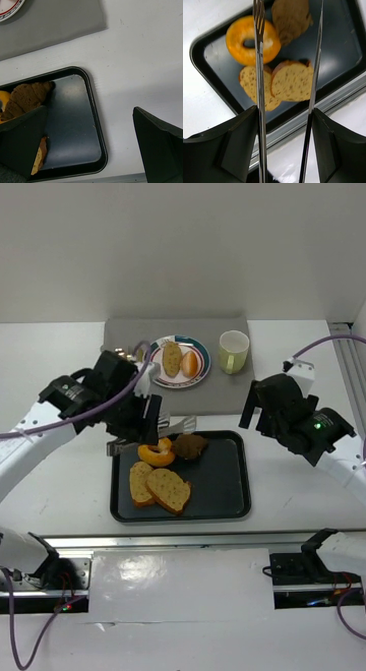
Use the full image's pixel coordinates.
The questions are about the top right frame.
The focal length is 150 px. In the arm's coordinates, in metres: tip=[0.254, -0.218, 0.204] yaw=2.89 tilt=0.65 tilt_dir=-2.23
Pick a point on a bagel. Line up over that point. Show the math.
Bagel: at (251, 40)
Where the gripper would land: (264, 77)
Error right in the image ≈ -0.022 m
Error up in the image ≈ 0.072 m
Image right, in the arm's axes = (cos(yaw), sin(yaw)) = (cos(2.89), sin(2.89)) = (-0.969, 0.249)
Image up, in the arm's axes = (-sin(yaw), cos(yaw)) = (-0.249, -0.969)
Move = error right × image right + error up × image up = -0.022 × (-0.969, 0.249) + 0.072 × (-0.249, -0.969) = (0.003, -0.075) m
Target = tip + move = (0.254, -0.218) + (0.003, -0.075) = (0.257, -0.293) m
Length of the move = √(0.003² + (-0.075)²) = 0.075 m
Lined up before moving (within 0.02 m)? 0.075 ≥ 0.02, so no
